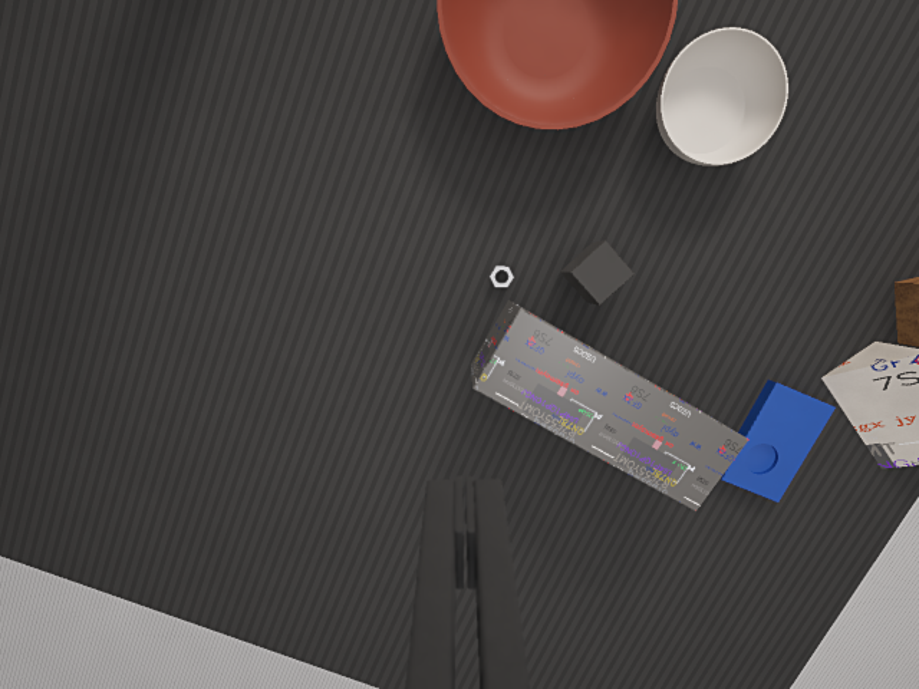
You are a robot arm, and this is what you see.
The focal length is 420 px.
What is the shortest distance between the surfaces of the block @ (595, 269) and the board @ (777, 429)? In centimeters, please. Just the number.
15.8
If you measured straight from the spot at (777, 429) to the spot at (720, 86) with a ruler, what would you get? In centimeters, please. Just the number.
27.4
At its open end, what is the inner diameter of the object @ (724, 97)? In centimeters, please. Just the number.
8.3
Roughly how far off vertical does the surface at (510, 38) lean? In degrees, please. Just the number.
90
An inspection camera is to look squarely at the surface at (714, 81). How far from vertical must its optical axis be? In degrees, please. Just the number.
0
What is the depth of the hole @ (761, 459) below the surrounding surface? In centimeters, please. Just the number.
0.3
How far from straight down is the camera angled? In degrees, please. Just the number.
10
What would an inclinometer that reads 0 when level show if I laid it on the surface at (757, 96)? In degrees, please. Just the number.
50
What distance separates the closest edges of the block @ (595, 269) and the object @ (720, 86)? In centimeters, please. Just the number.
7.8
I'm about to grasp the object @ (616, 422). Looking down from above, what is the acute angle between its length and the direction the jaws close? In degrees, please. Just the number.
31
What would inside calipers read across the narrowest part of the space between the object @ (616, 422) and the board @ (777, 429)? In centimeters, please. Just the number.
4.8
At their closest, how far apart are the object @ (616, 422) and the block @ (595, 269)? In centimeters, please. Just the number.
3.0
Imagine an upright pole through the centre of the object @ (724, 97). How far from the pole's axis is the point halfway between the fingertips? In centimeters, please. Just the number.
24.5
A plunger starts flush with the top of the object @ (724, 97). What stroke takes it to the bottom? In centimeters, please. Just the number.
2.4
